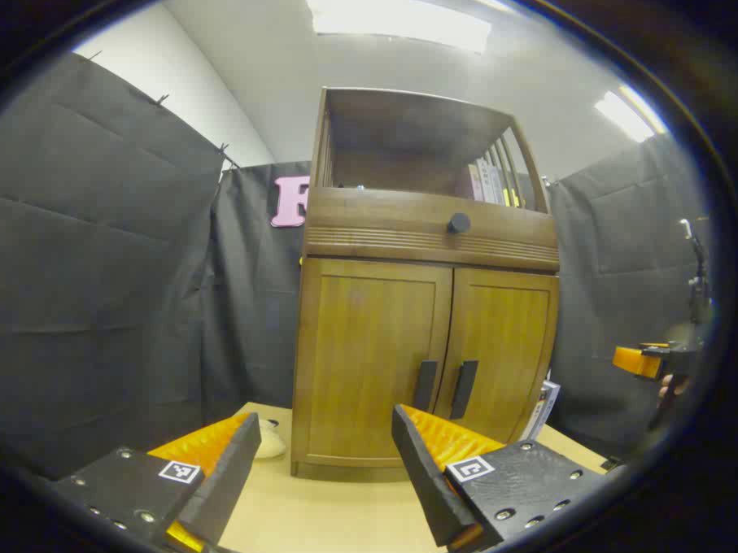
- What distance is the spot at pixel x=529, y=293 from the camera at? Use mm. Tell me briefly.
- Roughly 443mm.
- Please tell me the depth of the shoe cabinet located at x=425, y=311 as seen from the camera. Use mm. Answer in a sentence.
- Its depth is about 450mm.
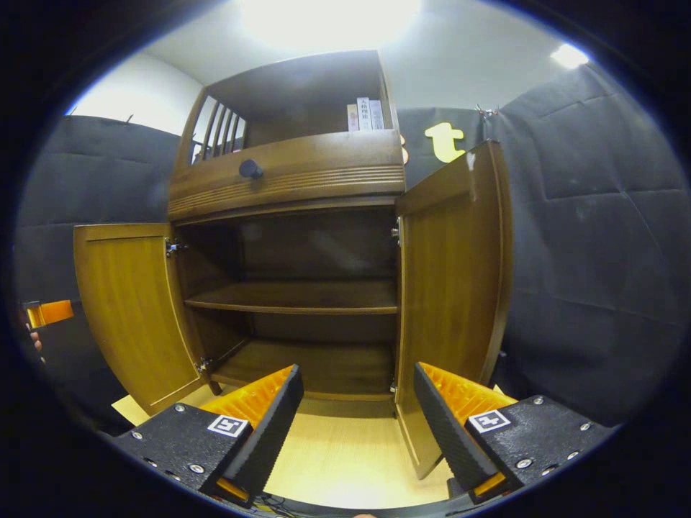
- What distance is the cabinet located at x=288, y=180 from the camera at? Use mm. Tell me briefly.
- Roughly 391mm.
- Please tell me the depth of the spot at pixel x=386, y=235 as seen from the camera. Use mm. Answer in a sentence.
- Its depth is about 704mm.
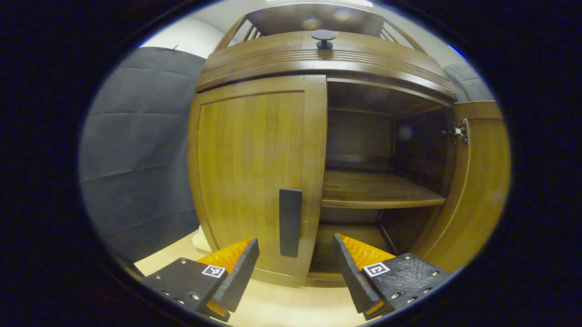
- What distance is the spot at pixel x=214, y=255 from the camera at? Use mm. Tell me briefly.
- Roughly 90mm.
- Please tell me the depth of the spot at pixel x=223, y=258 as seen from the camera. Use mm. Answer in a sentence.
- Its depth is about 89mm.
